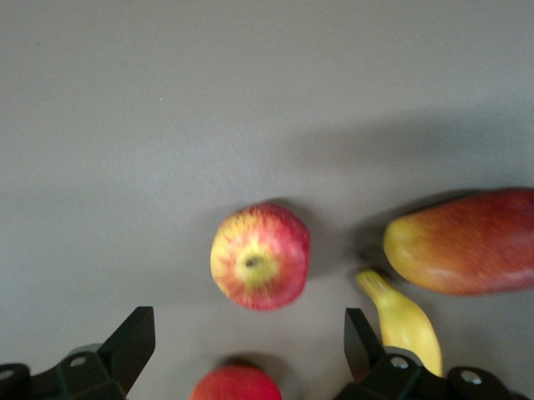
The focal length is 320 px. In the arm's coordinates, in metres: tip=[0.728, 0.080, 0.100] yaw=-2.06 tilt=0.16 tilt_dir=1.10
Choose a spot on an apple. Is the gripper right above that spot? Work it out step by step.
Apple: pixel (260, 249)
Going straight down, the gripper lands at: (264, 294)
Offset right in the picture ≈ -0.002 m
Offset up in the picture ≈ 0.029 m
Picture right, in the arm's axes = (cos(yaw), sin(yaw)) = (cos(-2.06), sin(-2.06)) = (-0.470, -0.883)
Picture up, in the arm's axes = (-sin(yaw), cos(yaw)) = (0.883, -0.470)
Move = offset right · picture right + offset up · picture up = -0.002 · (-0.470, -0.883) + 0.029 · (0.883, -0.470) = (0.027, -0.012) m
New position = tip + move = (0.728, 0.080) + (0.027, -0.012) = (0.755, 0.068) m
Distance to move = √(0.027² + (-0.012)²) = 0.030 m
Lined up (within 0.02 m)? 0.030 ≥ 0.02, so no
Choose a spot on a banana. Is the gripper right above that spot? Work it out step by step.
Banana: pixel (406, 328)
Going straight down, the gripper lands at: (264, 294)
Offset right in the picture ≈ 0.097 m
Offset up in the picture ≈ -0.036 m
Picture right, in the arm's axes = (cos(yaw), sin(yaw)) = (cos(-2.06), sin(-2.06)) = (-0.470, -0.883)
Picture up, in the arm's axes = (-sin(yaw), cos(yaw)) = (0.883, -0.470)
Move = offset right · picture right + offset up · picture up = 0.097 · (-0.470, -0.883) + (-0.036) · (0.883, -0.470) = (-0.077, -0.069) m
New position = tip + move = (0.728, 0.080) + (-0.077, -0.069) = (0.651, 0.011) m
Distance to move = √((-0.077)² + (-0.069)²) = 0.103 m
Lined up (within 0.02 m)? 0.103 ≥ 0.02, so no
